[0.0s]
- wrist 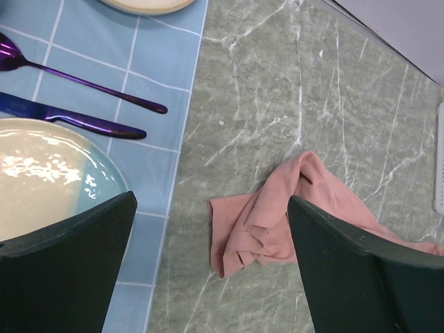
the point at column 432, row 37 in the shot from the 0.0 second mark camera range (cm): 56.8
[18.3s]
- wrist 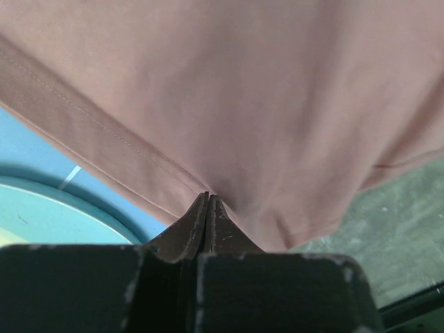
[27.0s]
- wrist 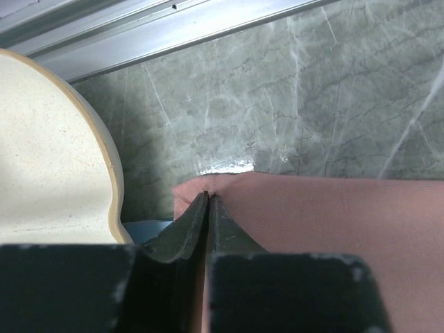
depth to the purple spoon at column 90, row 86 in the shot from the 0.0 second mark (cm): 30.9
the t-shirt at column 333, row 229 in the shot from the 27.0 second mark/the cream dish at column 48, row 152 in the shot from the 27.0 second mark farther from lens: cream dish
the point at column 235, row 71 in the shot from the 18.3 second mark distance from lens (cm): 13.2
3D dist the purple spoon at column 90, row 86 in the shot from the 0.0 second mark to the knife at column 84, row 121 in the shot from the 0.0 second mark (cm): 4.3
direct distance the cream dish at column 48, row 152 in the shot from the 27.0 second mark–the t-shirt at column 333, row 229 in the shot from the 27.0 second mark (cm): 17.4
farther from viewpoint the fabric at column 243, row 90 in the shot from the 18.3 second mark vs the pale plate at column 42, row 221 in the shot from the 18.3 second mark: pale plate
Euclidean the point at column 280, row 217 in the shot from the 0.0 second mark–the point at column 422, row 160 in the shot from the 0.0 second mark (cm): 47.3
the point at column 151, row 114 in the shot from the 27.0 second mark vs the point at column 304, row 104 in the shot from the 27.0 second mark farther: point at column 151, row 114 in the shot from the 27.0 second mark
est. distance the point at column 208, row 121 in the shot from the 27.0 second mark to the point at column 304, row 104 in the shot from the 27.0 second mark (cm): 5.2
